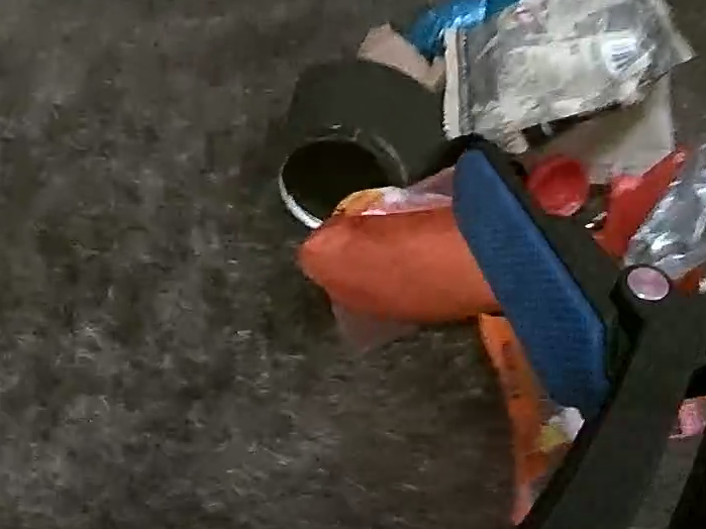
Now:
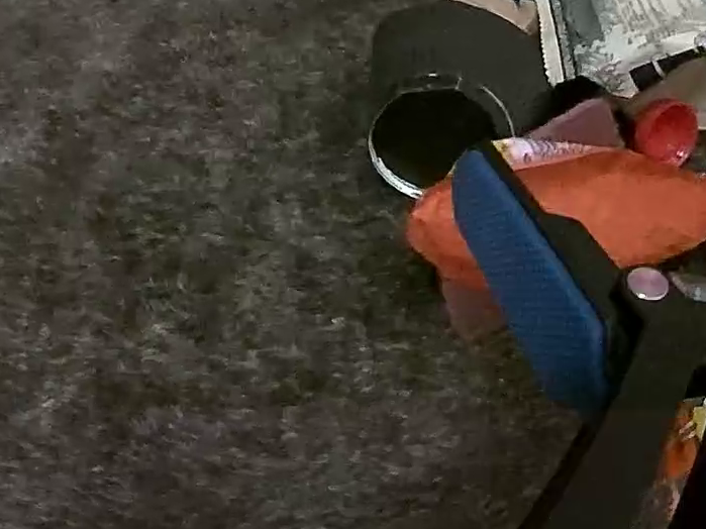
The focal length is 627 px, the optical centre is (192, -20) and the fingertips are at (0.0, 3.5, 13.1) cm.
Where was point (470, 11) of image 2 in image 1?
[380, 69]
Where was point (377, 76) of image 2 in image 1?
[292, 122]
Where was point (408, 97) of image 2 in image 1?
[313, 145]
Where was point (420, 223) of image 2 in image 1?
[310, 253]
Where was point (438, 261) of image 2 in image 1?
[328, 287]
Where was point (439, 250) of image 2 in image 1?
[328, 277]
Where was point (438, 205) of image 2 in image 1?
[326, 238]
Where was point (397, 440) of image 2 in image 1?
[287, 435]
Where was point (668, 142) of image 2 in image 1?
[559, 193]
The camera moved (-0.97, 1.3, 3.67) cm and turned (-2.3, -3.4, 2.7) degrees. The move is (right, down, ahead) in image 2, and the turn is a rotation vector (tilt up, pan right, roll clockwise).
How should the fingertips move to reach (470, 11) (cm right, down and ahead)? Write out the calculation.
Same point in image 1: (380, 69)
Lens distortion: too large to triangulate
Depth by eye ≈ 25.0 cm
Right of the camera ≈ 11.9 cm
Down from the camera ≈ 1.4 cm
Offset = (right, down, depth) - fingertips = (11.9, 1.4, 25.0) - (0.0, 3.5, 13.1) = (11.9, -2.1, 11.9) cm
Is that point where the fingertips would close? no
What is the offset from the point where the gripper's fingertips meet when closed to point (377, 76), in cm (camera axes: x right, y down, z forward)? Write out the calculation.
Same point in image 1: (292, 122)
Lens distortion: too large to triangulate
Depth by eye ≈ 23.5 cm
Right of the camera ≈ 7.2 cm
Down from the camera ≈ 3.8 cm
Offset = (right, down, depth) - fingertips = (7.2, 3.8, 23.5) - (0.0, 3.5, 13.1) = (7.2, 0.3, 10.4) cm
Is that point where the fingertips would close? no
